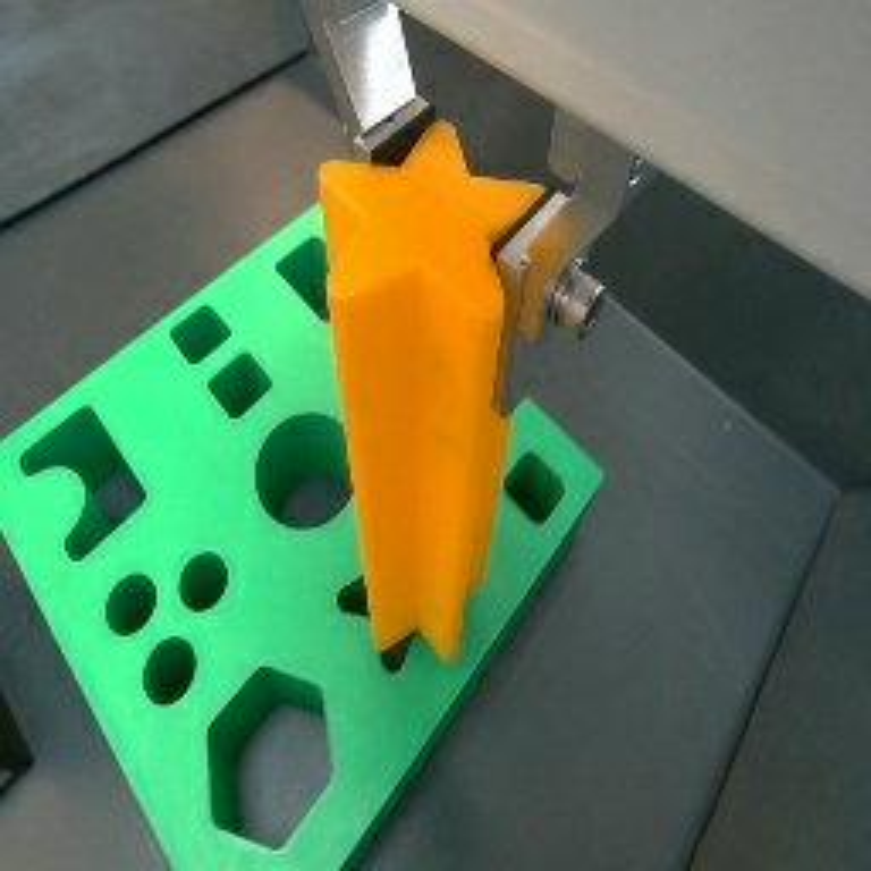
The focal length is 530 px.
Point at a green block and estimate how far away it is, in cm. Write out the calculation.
Location: (178, 522)
Endpoints: (78, 388), (448, 719)
Apparent span = √((448 − 78)² + (719 − 388)²) = 496 px
Real span ≈ 23.0 cm
Depth = focal length × real span ÷ apparent span = 530 × 23.0 ÷ 496 = 24.6 cm
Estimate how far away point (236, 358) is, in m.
0.298
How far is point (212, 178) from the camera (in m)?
0.436
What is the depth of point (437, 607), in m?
0.192
